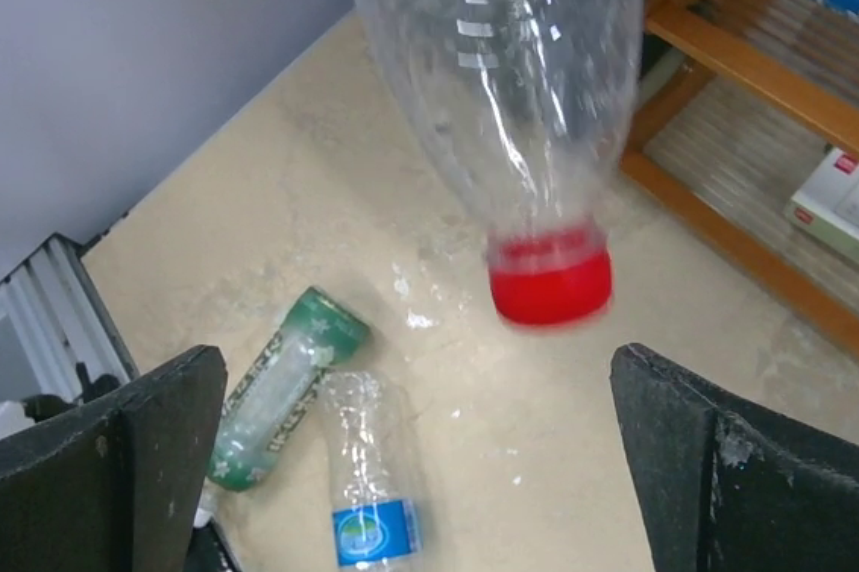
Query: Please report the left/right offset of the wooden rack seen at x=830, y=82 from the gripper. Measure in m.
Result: Right 0.236 metres
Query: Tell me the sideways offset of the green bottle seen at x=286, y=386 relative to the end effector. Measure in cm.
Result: Left 10.9 centimetres
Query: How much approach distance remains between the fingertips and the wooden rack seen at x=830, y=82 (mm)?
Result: Approximately 243 millimetres
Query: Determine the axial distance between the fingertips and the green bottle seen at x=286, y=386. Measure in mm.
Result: Approximately 188 millimetres
